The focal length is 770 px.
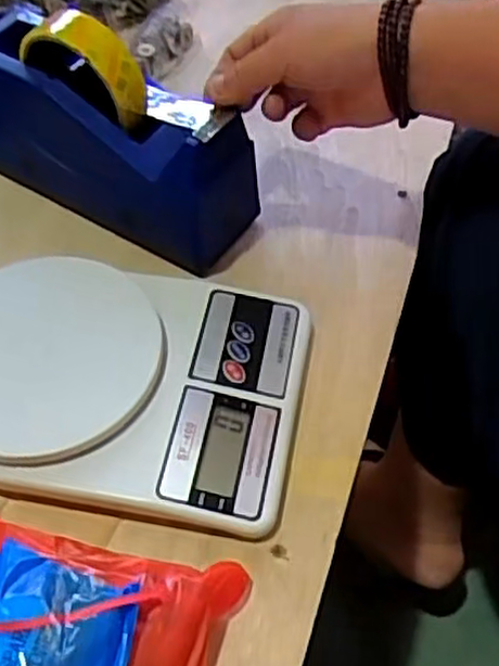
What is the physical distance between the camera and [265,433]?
41.7cm

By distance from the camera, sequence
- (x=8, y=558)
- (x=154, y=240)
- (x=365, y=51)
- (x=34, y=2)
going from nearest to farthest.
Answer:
(x=8, y=558) → (x=365, y=51) → (x=154, y=240) → (x=34, y=2)

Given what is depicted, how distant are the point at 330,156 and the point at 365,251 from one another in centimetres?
9.3

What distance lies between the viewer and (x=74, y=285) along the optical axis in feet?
1.485

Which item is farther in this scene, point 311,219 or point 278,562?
point 311,219

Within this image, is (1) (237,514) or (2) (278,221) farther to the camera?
(2) (278,221)

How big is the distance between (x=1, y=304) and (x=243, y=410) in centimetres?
15.4

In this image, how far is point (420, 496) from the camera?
68.4 centimetres

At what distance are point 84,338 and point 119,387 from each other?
0.038 m

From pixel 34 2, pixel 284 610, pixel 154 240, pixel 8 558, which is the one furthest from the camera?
pixel 34 2

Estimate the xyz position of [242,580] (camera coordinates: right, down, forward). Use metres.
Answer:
(-0.004, 0.120, 0.371)

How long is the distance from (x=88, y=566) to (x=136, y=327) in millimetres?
153

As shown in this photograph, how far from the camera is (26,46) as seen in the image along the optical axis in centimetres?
47.4

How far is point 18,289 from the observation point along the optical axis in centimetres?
44.9

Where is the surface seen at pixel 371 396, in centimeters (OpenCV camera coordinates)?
(7.0, 3.7, 45.1)

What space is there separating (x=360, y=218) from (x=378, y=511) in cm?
32.5

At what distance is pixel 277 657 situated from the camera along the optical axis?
1.189 ft

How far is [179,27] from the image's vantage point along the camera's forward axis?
2.104 ft

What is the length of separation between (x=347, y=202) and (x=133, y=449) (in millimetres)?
249

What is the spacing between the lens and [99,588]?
0.322 metres

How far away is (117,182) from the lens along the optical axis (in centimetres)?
48.5

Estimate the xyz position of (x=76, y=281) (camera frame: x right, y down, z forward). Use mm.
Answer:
(-103, -30, 454)

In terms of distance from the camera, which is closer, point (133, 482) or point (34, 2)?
point (133, 482)
